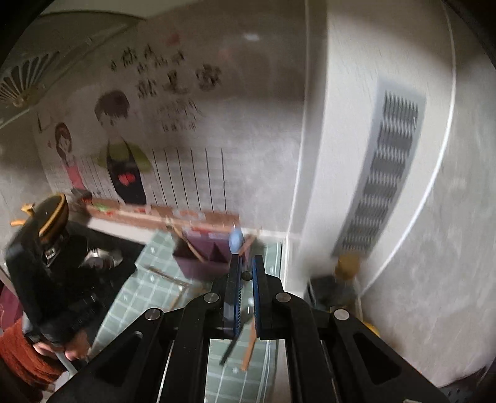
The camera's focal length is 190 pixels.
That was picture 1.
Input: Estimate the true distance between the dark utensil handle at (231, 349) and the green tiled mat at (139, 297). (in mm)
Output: About 291 mm
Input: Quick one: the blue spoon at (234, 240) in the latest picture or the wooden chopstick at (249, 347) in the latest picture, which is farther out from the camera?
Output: The blue spoon
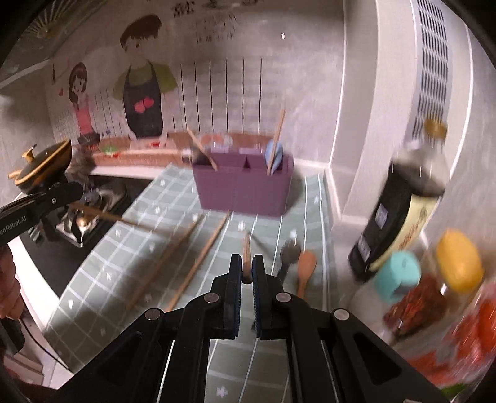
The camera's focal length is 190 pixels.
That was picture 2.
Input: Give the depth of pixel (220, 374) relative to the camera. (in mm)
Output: About 169 mm
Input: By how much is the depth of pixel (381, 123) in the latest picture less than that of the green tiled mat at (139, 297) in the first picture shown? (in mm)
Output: 251 mm
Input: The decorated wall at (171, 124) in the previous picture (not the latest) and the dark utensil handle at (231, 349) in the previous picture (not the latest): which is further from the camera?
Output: The decorated wall
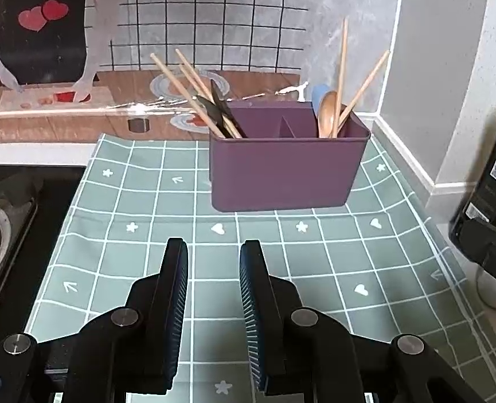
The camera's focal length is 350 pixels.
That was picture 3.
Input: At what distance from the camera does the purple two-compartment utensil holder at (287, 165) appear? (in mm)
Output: About 397 mm
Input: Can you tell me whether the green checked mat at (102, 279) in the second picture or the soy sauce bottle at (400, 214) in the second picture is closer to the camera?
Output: The soy sauce bottle
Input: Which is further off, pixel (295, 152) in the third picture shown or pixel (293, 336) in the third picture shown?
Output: Pixel (295, 152) in the third picture shown
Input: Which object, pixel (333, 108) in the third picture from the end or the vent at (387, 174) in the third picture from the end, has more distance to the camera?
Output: The vent at (387, 174) in the third picture from the end
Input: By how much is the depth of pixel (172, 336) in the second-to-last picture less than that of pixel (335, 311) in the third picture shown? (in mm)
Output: 272 mm
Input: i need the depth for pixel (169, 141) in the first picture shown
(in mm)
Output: About 442 mm
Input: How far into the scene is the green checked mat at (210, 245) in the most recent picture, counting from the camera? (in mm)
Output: About 388 mm
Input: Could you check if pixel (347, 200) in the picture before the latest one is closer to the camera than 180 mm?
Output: No
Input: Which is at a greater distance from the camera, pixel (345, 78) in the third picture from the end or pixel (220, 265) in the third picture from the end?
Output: Pixel (220, 265) in the third picture from the end
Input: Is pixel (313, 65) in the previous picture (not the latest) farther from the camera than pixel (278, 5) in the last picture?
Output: No
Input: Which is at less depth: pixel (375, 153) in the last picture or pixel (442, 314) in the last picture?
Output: Pixel (442, 314) in the last picture
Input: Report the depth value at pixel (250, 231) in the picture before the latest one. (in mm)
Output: About 357 mm
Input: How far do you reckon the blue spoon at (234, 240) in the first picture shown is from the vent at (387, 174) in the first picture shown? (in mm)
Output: About 371 mm
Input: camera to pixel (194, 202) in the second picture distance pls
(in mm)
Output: About 427 mm
